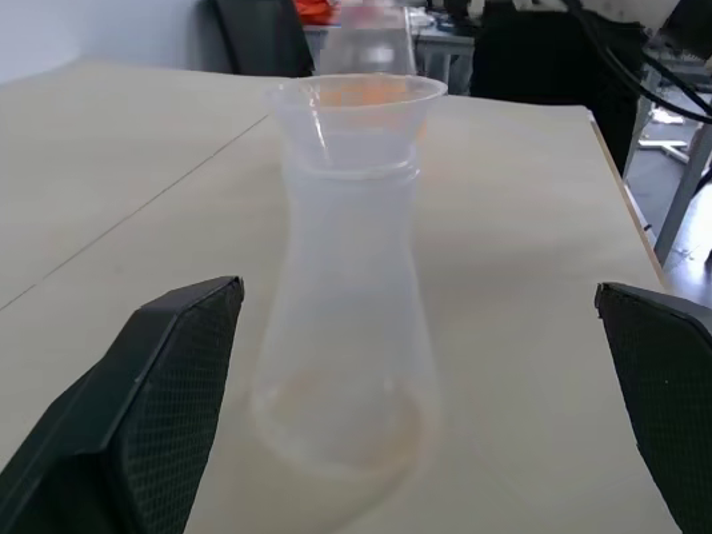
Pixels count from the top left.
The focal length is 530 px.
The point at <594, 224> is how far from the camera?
around 39.4 cm

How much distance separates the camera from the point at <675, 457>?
around 7.2 cm

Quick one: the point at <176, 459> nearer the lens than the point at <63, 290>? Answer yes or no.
yes

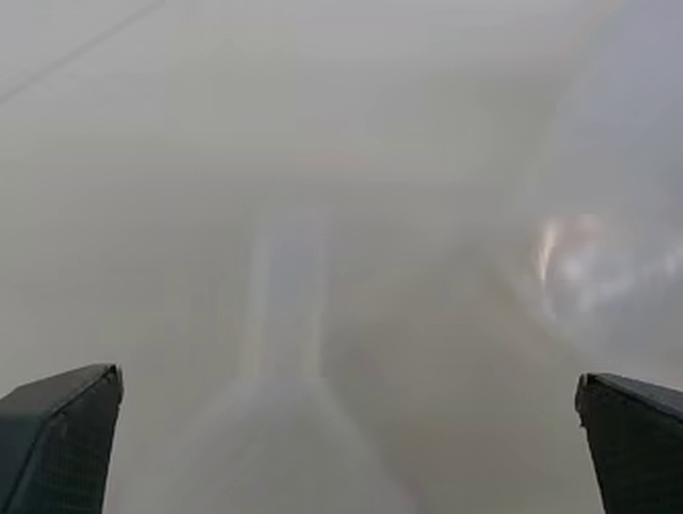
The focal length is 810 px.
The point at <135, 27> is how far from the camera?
around 30.3 cm

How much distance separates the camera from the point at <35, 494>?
around 6.6 cm

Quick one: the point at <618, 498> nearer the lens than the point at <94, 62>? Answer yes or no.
yes

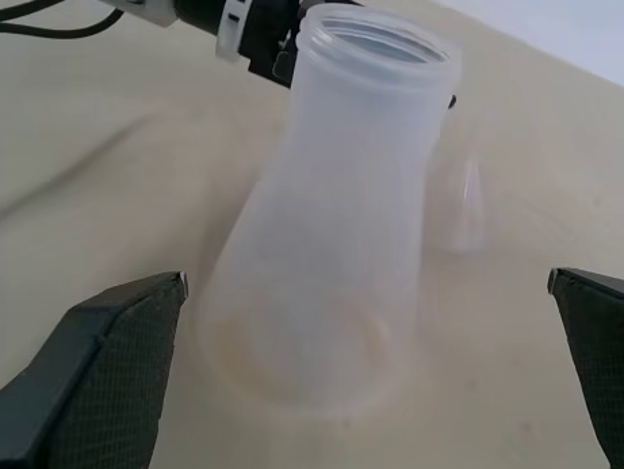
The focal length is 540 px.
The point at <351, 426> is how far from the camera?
around 19.6 cm

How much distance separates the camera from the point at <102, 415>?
around 6.8 cm

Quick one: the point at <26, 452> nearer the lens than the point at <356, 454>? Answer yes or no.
yes

